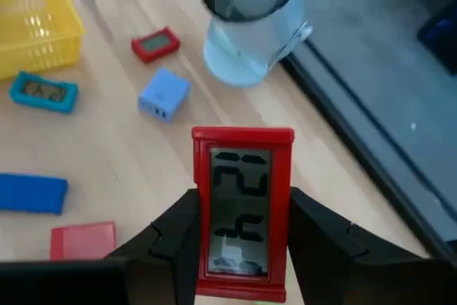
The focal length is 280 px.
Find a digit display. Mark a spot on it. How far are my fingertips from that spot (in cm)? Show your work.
Where the fingertips would meet: pixel (246, 202), depth ≈ 10.9 cm
Digit display: pixel (240, 165), depth ≈ 9.3 cm
Ahead = object depth − fingertip depth = 9.3 − 10.9 = -1.6 cm
Right of the fingertips ≈ -0.4 cm
Down from the fingertips ≈ -1.5 cm
Total distance = √(ahead² + right² + down²) = √((-1.6)² + (-0.4)² + (-1.5)²) = 2.2 cm
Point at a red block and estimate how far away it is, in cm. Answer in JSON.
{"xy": [83, 241], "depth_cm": 25.7}
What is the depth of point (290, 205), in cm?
9.3
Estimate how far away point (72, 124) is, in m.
0.33
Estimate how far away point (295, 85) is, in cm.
45.6
